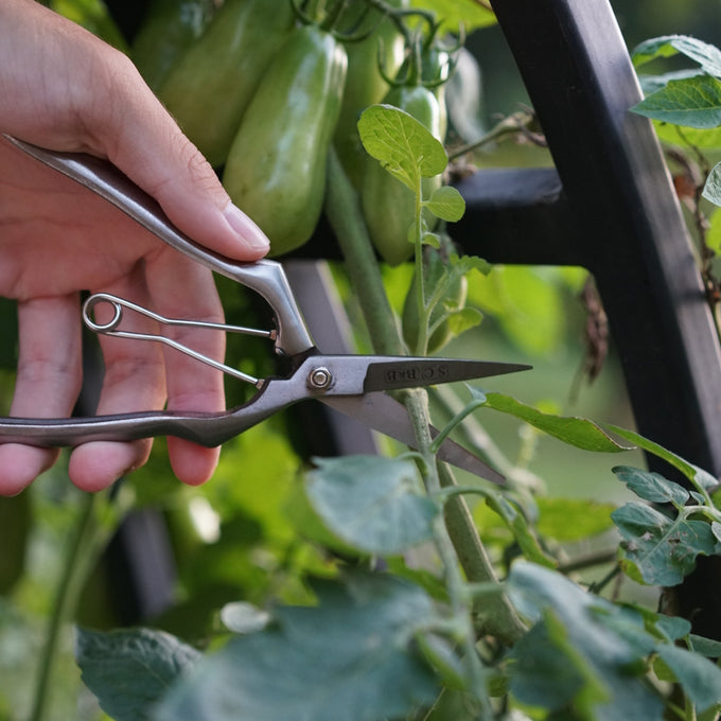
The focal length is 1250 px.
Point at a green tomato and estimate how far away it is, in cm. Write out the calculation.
Position in the image: (288, 139)
Edge pixels: (271, 253), (314, 27)
Size in the image = √((314 - 271)² + (253 - 27)²) = 230 px
True size ≈ 8.6 cm
Depth = focal length · true size / size in the image = 1250 · 8.6 / 230 = 46.7 cm
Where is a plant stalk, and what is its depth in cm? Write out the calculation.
Position in the image: (389, 339)
Edge pixels: (330, 153), (487, 713)
Size in the image = √((487 - 330)² + (713 - 153)²) = 582 px
True size ≈ 21.2 cm
Depth = focal length · true size / size in the image = 1250 · 21.2 / 582 = 45.5 cm
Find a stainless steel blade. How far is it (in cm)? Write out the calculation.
Position in the image: (402, 428)
Edge pixels: (319, 397), (504, 479)
Size in the image = √((504 - 319)² + (479 - 397)²) = 202 px
True size ≈ 7.1 cm
Depth = focal length · true size / size in the image = 1250 · 7.1 / 202 = 43.9 cm
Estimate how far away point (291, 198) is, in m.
0.46
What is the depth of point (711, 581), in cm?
42.4
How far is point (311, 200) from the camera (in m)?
0.47
